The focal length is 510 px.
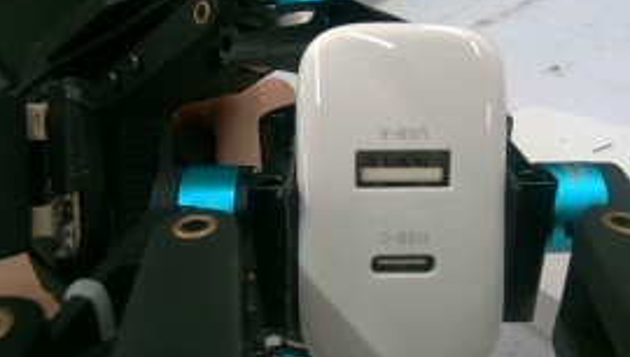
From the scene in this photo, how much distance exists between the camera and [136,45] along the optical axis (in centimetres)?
13.2

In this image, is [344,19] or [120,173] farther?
[120,173]

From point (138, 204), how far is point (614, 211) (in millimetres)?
119

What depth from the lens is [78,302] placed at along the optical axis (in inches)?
2.85

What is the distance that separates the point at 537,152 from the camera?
0.21 m

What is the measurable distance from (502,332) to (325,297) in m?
0.13

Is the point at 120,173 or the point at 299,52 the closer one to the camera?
the point at 299,52

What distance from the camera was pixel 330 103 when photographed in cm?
8.5

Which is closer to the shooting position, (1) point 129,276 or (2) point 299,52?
(1) point 129,276

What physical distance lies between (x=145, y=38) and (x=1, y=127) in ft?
0.14

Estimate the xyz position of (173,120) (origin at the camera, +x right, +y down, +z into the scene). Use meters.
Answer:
(-0.044, -0.018, 0.162)

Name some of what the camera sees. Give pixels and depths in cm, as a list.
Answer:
- white charger [400, 199]: 8.6 cm

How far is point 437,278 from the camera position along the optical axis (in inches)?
3.41

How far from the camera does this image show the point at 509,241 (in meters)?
0.09

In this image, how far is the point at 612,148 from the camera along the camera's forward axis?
7.70 inches

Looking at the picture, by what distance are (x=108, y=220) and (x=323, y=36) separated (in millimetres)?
89

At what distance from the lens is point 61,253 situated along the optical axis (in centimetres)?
14.1

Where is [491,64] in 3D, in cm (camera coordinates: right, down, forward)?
(3.0, -2.0, 8.5)
